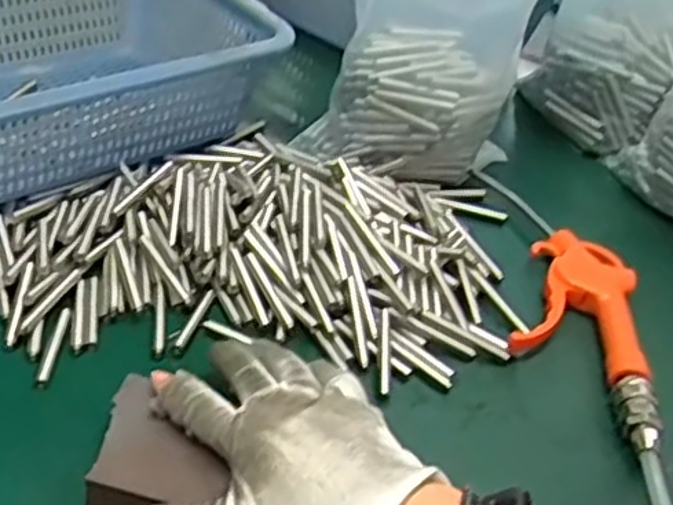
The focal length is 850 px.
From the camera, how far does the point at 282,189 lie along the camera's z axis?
59.0cm

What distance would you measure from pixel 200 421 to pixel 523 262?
0.997 feet

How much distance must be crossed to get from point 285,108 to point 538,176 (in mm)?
247

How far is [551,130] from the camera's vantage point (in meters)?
0.795

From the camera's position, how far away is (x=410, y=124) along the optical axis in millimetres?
638

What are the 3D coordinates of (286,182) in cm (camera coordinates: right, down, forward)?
(-3.5, -4.9, 59.8)

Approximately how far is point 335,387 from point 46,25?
471mm

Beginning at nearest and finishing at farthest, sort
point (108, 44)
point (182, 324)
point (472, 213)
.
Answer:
1. point (182, 324)
2. point (472, 213)
3. point (108, 44)

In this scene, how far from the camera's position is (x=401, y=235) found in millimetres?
584

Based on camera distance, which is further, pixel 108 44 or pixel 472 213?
pixel 108 44

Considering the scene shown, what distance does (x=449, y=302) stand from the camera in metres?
0.551

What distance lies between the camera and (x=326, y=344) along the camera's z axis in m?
0.512

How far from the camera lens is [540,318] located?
22.67 inches

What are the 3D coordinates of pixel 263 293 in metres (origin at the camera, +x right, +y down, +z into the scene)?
(-0.046, 0.026, 0.524)

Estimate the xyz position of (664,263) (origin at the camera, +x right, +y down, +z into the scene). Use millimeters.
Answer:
(279, 10, 749)

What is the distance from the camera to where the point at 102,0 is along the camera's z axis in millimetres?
755

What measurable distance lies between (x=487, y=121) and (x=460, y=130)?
31mm

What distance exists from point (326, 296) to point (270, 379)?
11.5 cm

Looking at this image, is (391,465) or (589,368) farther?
(589,368)

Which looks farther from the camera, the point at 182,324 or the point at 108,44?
the point at 108,44

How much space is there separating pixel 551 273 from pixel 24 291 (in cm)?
34.9

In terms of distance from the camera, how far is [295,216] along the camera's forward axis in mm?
564

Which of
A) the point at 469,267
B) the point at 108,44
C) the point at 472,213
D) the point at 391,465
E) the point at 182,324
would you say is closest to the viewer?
the point at 391,465
